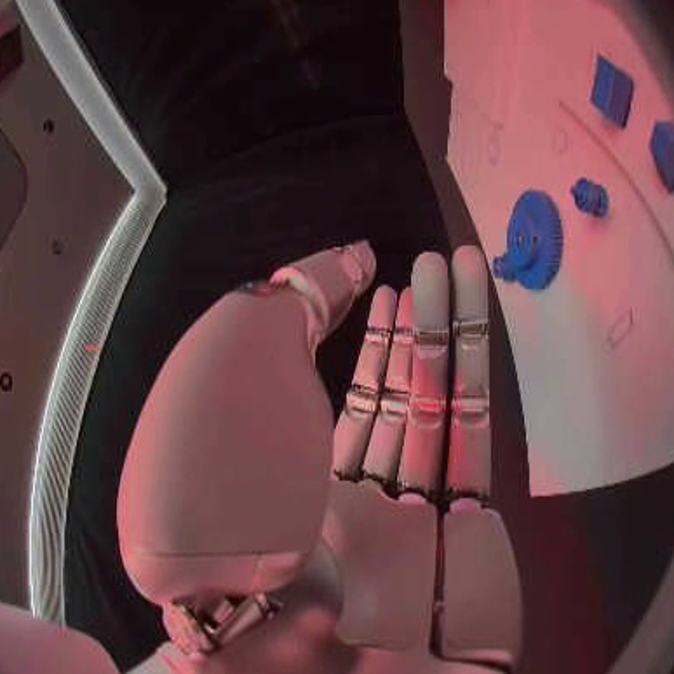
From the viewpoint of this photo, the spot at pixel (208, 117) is 104.9 centimetres away.
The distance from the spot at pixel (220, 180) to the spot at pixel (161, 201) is 64.7 centimetres.
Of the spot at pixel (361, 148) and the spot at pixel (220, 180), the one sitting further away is the spot at pixel (220, 180).
